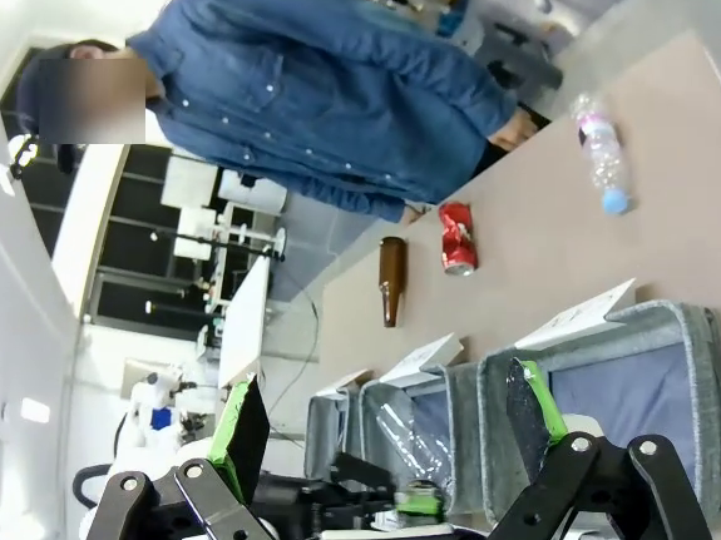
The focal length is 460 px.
1. Which lies at the greater depth: the brown bottle at [390, 281] or the denim shirt at [330, 92]?
the brown bottle
2. Measure the straight-line distance from the red can at [458, 237] to the spot at [302, 115]. Report lengths in centimetres.
33 cm
3. How far would I have to move to get from the denim shirt at [330, 92] to the brown bottle at [390, 281] in a straight line? Report lengths in centimetres.
39 cm
4. Let me know the depth of the spot at [247, 33]. Report lengths in centimetres.
66 cm
5. hey which is further back, the spot at [720, 293] or the spot at [302, 115]
the spot at [302, 115]
6. How far is the red can at [458, 237] from me, looking through this camera? Report lengths in centimetres.
74 cm
7. What is the distance between the spot at [720, 293] and the spot at [247, 33], measured point to point? Report lengths in centimetres.
74 cm
